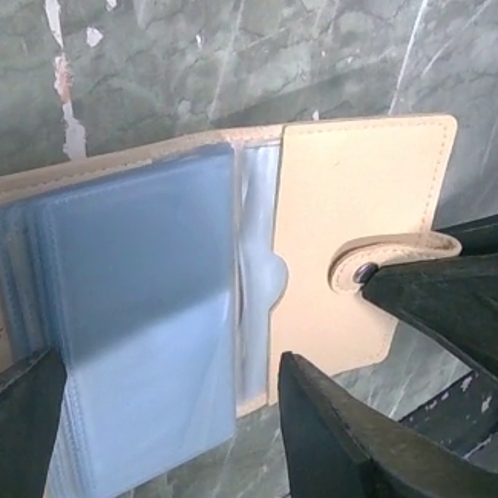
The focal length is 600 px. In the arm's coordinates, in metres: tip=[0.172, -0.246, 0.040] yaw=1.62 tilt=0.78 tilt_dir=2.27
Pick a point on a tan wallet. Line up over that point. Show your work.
Tan wallet: at (359, 178)
Going straight down, the gripper lands at: (154, 338)
Gap right in the image ≈ 0.075 m
Gap up in the image ≈ 0.033 m
Image right, in the arm's axes = (cos(yaw), sin(yaw)) = (cos(1.62), sin(1.62)) = (-0.049, 0.999)
Image up, in the arm's axes = (-sin(yaw), cos(yaw)) = (-0.999, -0.049)
Move = gap right × image right + gap up × image up = 0.075 × (-0.049, 0.999) + 0.033 × (-0.999, -0.049) = (-0.037, 0.073) m
New position = tip + move = (0.172, -0.246) + (-0.037, 0.073) = (0.135, -0.173) m
Distance to move = √((-0.037)² + 0.073²) = 0.082 m
Already lined up (within 0.02 m)? 0.082 ≥ 0.02, so no
